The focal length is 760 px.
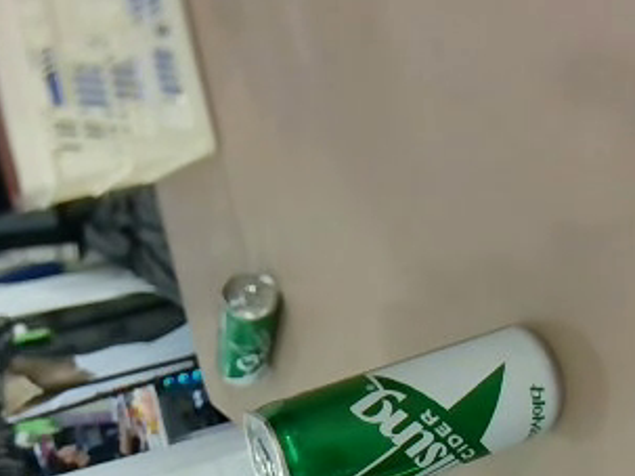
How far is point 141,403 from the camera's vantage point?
8.657 ft

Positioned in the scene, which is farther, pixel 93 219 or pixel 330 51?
pixel 93 219

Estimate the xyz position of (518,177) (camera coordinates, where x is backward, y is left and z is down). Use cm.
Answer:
(-32.8, -8.8, -2.7)

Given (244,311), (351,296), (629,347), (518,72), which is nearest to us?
(629,347)

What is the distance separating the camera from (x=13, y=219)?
5.773 ft

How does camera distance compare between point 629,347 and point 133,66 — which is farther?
point 133,66

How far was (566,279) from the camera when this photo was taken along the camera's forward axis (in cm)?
31.1

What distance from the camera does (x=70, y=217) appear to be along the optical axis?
1.799m

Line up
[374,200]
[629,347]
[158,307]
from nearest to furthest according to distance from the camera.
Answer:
1. [629,347]
2. [374,200]
3. [158,307]

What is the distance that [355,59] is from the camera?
44.2cm

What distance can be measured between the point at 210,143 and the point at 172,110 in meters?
0.052

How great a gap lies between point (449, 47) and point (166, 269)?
4.652ft

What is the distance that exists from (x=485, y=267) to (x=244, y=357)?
0.393 meters

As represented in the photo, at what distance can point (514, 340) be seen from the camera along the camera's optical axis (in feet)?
1.058

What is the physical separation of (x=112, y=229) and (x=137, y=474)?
0.600 metres

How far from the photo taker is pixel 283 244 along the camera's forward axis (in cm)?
63.9

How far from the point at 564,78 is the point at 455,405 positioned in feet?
0.445

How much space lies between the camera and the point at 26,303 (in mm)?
1687

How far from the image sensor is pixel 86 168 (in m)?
0.708

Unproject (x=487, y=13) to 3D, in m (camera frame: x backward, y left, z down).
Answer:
(-0.319, -0.074, -0.097)

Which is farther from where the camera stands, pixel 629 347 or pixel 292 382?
pixel 292 382

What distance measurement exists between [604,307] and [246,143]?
1.424 ft

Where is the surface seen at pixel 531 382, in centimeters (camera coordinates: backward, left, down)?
(-31.3, -9.1, 5.9)
